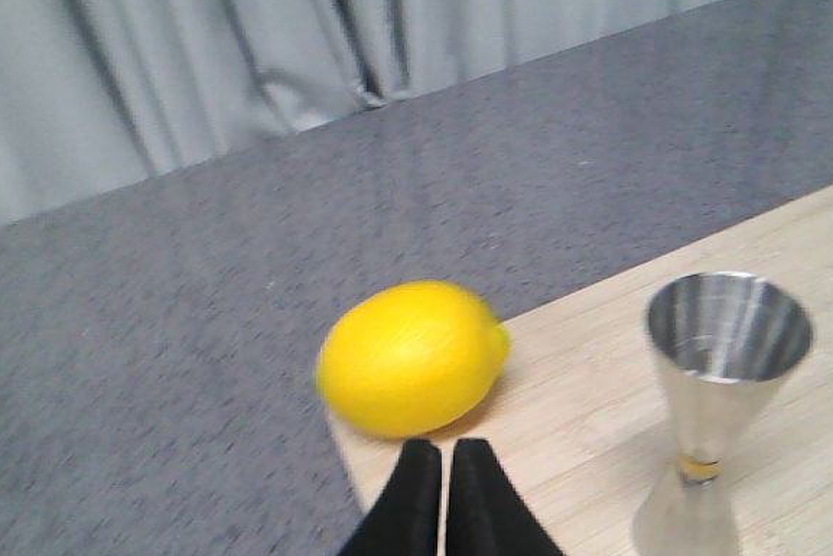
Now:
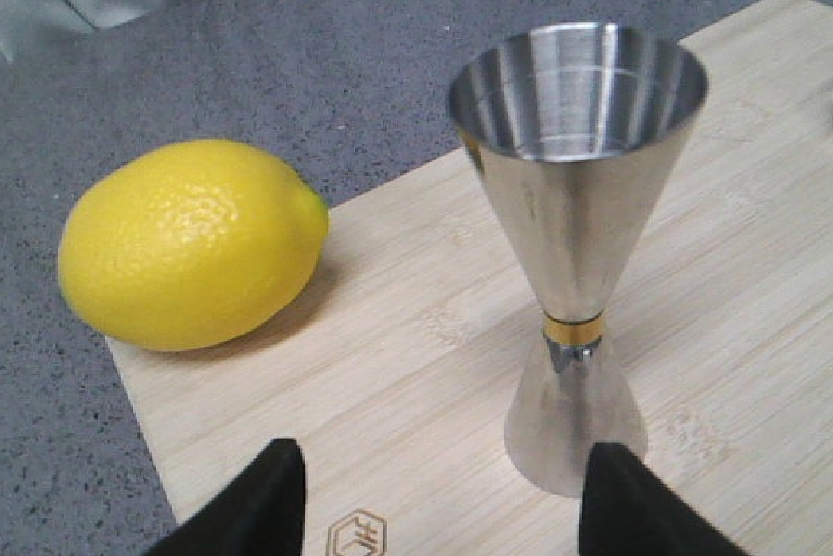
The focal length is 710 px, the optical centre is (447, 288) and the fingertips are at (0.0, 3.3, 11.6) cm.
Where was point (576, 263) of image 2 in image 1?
[712, 432]
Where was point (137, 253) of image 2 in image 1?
[385, 366]
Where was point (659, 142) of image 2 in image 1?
[780, 373]
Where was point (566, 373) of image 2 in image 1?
[689, 495]
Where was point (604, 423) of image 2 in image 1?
[712, 535]
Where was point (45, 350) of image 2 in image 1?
[272, 417]
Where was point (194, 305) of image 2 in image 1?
[416, 406]
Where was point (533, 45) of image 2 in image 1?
[702, 281]
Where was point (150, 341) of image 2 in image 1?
[379, 428]
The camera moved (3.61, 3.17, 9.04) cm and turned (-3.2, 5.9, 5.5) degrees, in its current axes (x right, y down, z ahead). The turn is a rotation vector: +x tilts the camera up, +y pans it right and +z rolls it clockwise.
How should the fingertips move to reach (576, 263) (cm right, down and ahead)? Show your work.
Match in image 1: (712, 432)
Lens distortion: small
Without the rotation = (712, 432) rotated by (3.2, -5.9, -5.5) degrees = (640, 366)
Shift in y = 366 − 263 = 103 px
Pixels from centre = 366 − 288 = 78 px
Depth = (focal length × move down − pixels from centre × move ahead) ÷ shift = (710 × 3.17 − 78 × 9.04) ÷ 103 = (2250.7 − 705.12) ÷ 103 = 1545.58 ÷ 103 = 15.0 cm
Right of the camera = (x − centre x) × depth ÷ focal length = (576 − 447) × 15.0 ÷ 710 = 2.7 cm
Down from the camera = (y − centre y) × depth ÷ focal length = (263 − 288) × 15.0 ÷ 710 = -0.5 cm
From the fingertips = (right, down, depth) − fingertips = (2.7, -0.5, 15.0) − (0.0, 3.3, 11.6) = (2.7, -3.8, 3.4) cm
Between the fingers? no
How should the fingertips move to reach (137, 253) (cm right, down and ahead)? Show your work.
Match in image 1: (385, 366)
Lens distortion: small
Without the rotation = (385, 366) rotated by (3.2, -5.9, -5.5) degrees = (317, 336)
Shift in x = 317 − 137 = 180 px
Pixels from centre = 317 − 447 = -130 px
Depth = (focal length × move right − pixels from centre × move ahead) ÷ shift = (710 × 3.61 − (-130) × 9.04) ÷ 180 = (2563.1 − (-1175.2)) ÷ 180 = 3738.3 ÷ 180 = 20.8 cm
Right of the camera = (x − centre x) × depth ÷ focal length = (137 − 447) × 20.8 ÷ 710 = -9.1 cm
Down from the camera = (y − centre y) × depth ÷ focal length = (253 − 288) × 20.8 ÷ 710 = -1.0 cm
From the fingertips = (right, down, depth) − fingertips = (-9.1, -1.0, 20.8) − (0.0, 3.3, 11.6) = (-9.1, -4.3, 9.2) cm
Between the fingers? no
